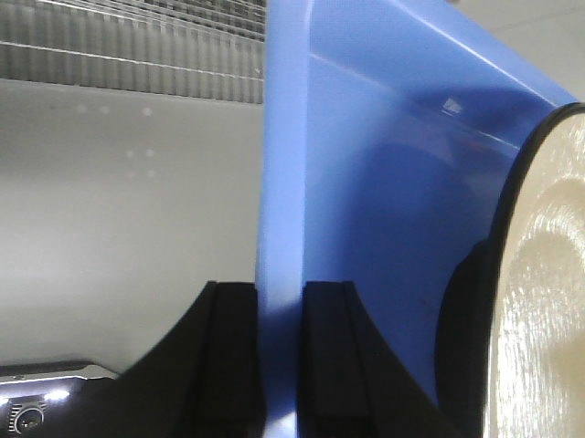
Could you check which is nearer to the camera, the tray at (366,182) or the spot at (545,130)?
spot at (545,130)
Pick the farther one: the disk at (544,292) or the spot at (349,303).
disk at (544,292)
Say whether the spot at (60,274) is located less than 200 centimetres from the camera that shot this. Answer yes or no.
Yes
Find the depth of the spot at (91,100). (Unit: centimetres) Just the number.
104.6
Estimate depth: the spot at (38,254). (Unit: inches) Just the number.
39.4
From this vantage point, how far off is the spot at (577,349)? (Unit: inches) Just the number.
9.5
